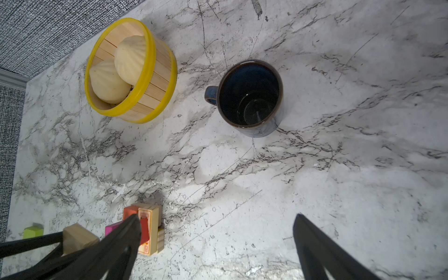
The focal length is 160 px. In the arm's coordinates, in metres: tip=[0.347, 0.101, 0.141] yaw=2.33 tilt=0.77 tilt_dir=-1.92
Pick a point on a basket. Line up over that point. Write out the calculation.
Basket: at (160, 72)
Going straight down, the gripper lands at: (253, 193)
Error right in the picture: about -0.135 m
Error up in the picture: about 0.175 m
Picture right, in the arm's axes = (cos(yaw), sin(yaw)) = (cos(2.33), sin(2.33)) = (-0.688, 0.725)
Picture up, in the arm's axes = (-sin(yaw), cos(yaw)) = (-0.725, -0.688)
Move = error right * picture right + error up * picture up = -0.135 * (-0.688, 0.725) + 0.175 * (-0.725, -0.688) = (-0.034, -0.218) m
New position = tip + move = (0.347, 0.101) + (-0.034, -0.218) = (0.313, -0.117) m
Distance to move = sqrt((-0.034)^2 + (-0.218)^2) = 0.221 m
Lined up before moving (within 0.02 m)? 0.221 >= 0.02, so no
